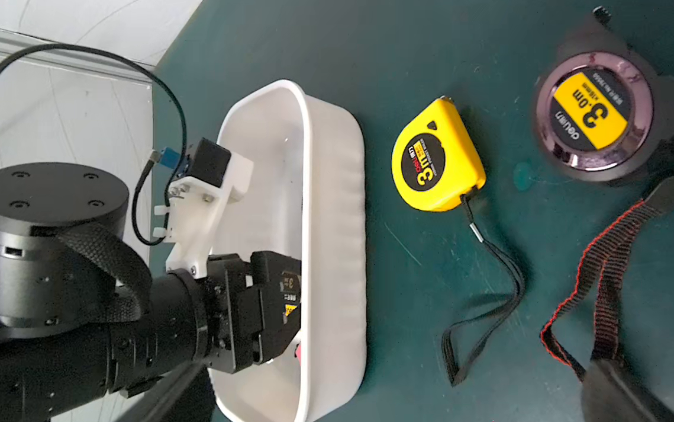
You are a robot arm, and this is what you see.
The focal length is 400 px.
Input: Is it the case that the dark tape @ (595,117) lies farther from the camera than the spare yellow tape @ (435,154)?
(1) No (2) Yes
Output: 1
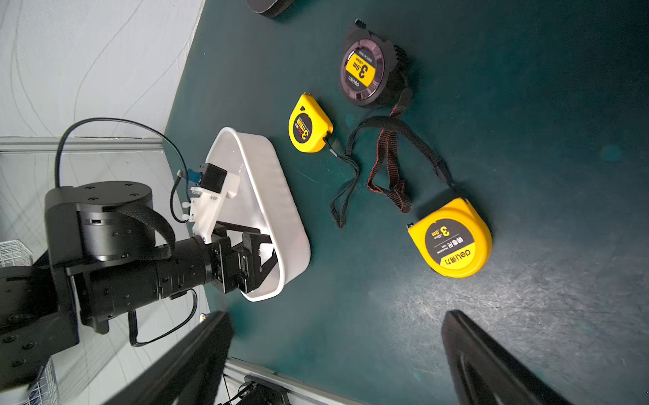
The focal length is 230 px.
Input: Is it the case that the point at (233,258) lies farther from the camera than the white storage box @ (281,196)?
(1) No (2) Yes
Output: 1
